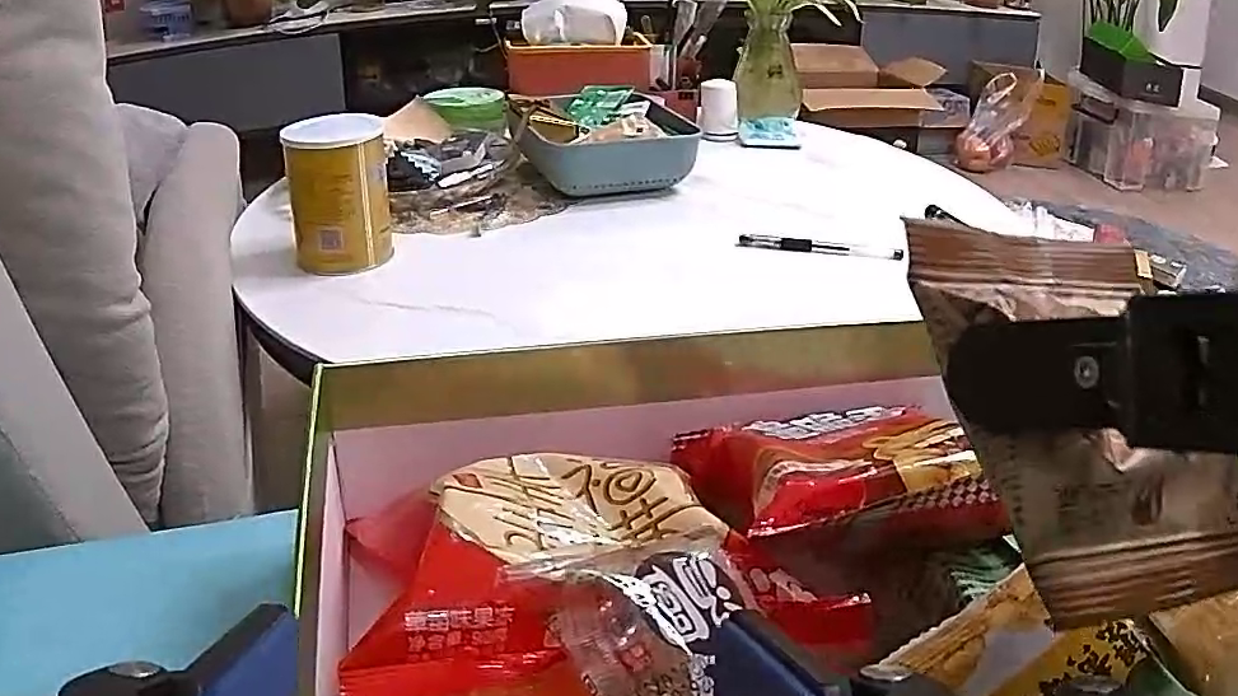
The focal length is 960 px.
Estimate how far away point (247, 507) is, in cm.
64.3
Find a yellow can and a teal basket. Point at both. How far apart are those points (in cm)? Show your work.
Yellow can: at (336, 157), depth ≈ 71.1 cm
Teal basket: at (577, 168), depth ≈ 85.8 cm
Difference across the image ≈ 19.8 cm
Depth difference = 85.8 - 71.1 = 14.7 cm
Total distance = √(difference across the image² + depth difference²) = √(19.8² + 14.7²) = 24.7 cm
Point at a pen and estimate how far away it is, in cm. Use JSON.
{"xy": [760, 242], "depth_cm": 77.8}
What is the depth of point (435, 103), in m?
1.04
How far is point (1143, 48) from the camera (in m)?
2.05
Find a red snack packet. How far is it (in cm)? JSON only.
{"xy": [895, 466], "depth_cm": 22.3}
